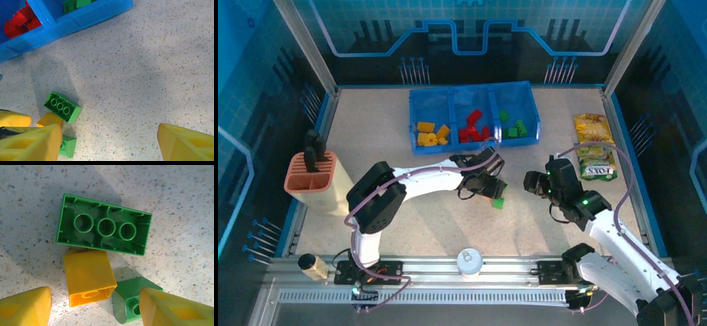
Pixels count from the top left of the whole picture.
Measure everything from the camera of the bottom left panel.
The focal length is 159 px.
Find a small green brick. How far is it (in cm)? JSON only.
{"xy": [131, 300], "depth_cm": 11.1}
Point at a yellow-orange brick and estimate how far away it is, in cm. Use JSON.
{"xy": [87, 277], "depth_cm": 10.6}
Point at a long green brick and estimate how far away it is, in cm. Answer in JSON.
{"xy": [103, 230], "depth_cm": 11.8}
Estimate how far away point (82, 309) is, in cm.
13.2
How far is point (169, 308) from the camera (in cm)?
6.6
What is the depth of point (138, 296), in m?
0.111
